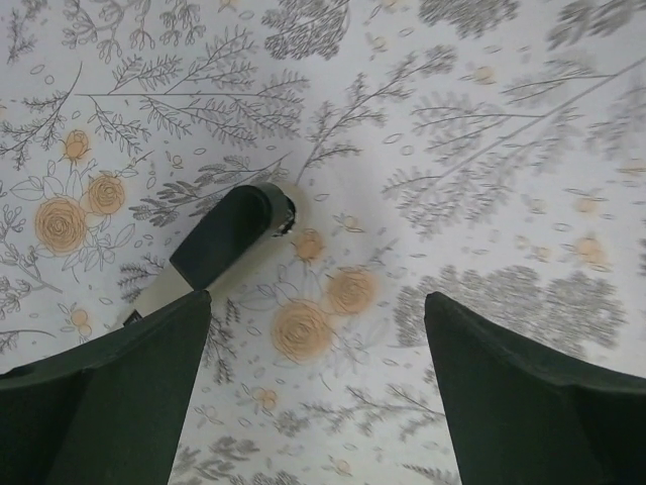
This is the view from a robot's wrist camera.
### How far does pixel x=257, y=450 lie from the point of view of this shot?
10.3 in.

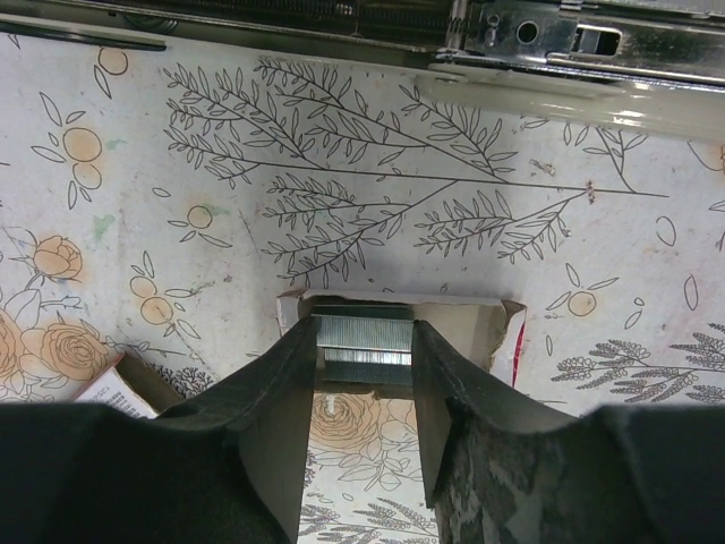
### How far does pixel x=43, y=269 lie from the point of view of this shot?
6.3 in.

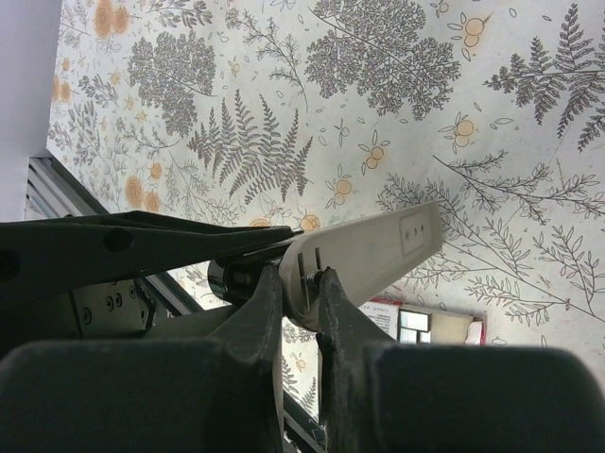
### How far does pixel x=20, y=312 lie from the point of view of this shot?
4.1 in.

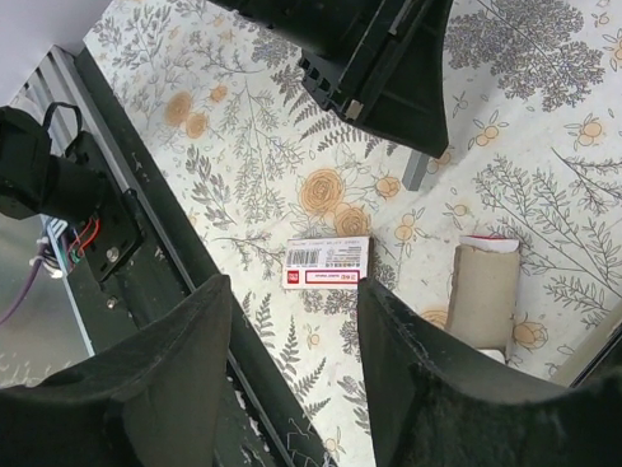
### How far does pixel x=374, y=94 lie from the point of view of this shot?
10.3 in.

